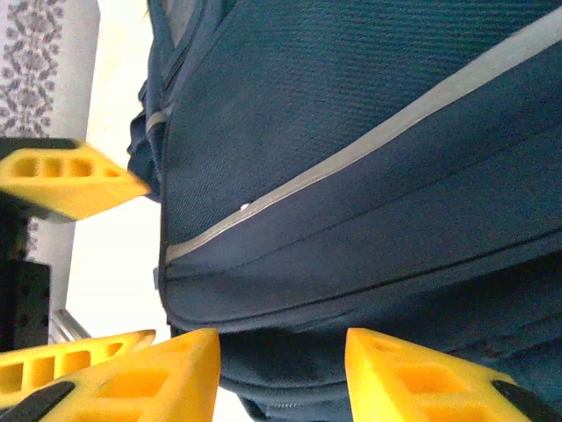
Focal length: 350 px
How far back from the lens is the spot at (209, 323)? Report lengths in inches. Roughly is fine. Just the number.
6
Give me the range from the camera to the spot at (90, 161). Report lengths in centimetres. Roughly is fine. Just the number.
17
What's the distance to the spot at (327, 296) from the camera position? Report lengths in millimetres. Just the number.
125
